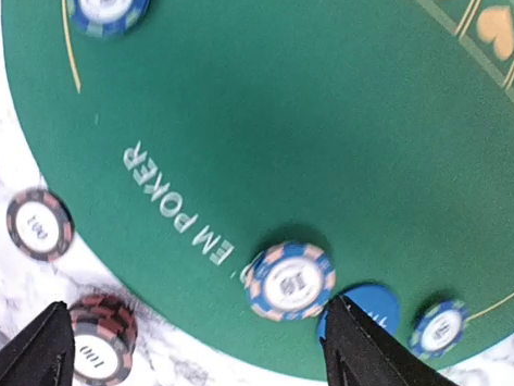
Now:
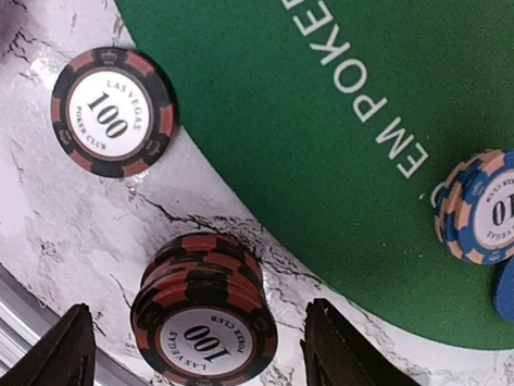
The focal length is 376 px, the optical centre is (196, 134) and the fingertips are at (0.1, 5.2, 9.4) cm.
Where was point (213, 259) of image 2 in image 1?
[97, 309]
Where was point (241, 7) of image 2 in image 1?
[103, 166]
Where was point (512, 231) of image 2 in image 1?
[305, 298]
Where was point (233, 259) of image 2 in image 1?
[109, 309]
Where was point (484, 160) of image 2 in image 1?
[268, 252]
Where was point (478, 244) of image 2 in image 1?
[274, 307]
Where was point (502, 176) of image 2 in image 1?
[284, 262]
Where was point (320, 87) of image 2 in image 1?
[152, 213]
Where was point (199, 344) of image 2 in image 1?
[88, 357]
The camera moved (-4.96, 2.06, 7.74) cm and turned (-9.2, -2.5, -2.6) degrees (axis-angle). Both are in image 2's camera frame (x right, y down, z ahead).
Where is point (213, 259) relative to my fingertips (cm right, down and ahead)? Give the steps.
Match in image 1: (97, 309)
Lens distortion: too large to triangulate
Estimated depth ≈ 10.4 cm
Right of the camera = (x − centre x) × depth ÷ focal length = (213 − 196) × 10.4 ÷ 376 = 0.5 cm
Down from the camera = (y − centre y) × depth ÷ focal length = (259 − 134) × 10.4 ÷ 376 = 3.5 cm
Offset = (right, down, depth) − fingertips = (0.5, 3.5, 10.4) − (0.1, 5.2, 9.4) = (0.4, -1.7, 1.0) cm
Between the fingers? no
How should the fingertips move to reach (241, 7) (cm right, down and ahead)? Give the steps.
Match in image 1: (103, 166)
Lens distortion: small
Without the rotation = (103, 166) rotated by (9.2, 2.5, 2.6) degrees = (120, 102)
Shift in x = 120 − 241 = -121 px
Pixels from centre = 120 − 196 = -76 px
Depth = (focal length × move right − pixels from centre × move ahead) ÷ shift = (376 × (-4.96) − (-76) × 7.74) ÷ (-121) = (-1864.96 − (-588.24)) ÷ (-121) = -1276.72 ÷ (-121) = 10.6 cm
Right of the camera ≈ 1.3 cm
Down from the camera ≈ -3.7 cm
Offset = (right, down, depth) − fingertips = (1.3, -3.7, 10.6) − (0.1, 5.2, 9.4) = (1.2, -8.9, 1.2) cm
Between the fingers? no
